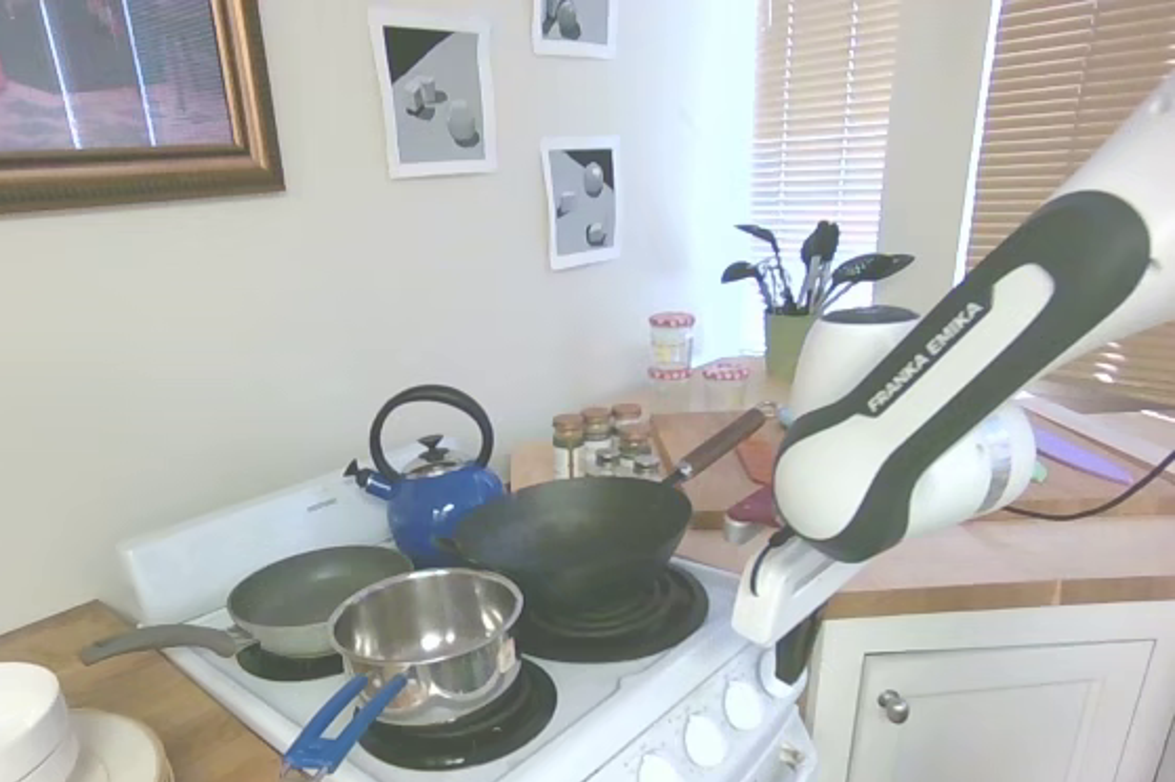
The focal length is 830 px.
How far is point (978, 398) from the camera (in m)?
0.430
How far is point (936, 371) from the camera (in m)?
0.444
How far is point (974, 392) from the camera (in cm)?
43.0
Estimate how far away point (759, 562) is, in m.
0.627
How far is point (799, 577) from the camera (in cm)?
65.8
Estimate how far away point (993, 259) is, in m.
0.415
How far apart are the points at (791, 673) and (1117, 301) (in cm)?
45.4
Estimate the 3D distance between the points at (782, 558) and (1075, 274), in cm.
30.0
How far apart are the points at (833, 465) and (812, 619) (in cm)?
26.8
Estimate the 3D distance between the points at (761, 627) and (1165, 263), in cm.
35.8
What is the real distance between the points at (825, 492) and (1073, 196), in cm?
19.5
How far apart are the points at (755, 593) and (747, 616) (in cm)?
2.3
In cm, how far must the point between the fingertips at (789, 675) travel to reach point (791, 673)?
1.5
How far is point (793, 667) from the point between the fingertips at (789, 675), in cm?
2.4
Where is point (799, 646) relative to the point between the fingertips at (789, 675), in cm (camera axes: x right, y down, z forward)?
-0.5, -3.5, -4.1
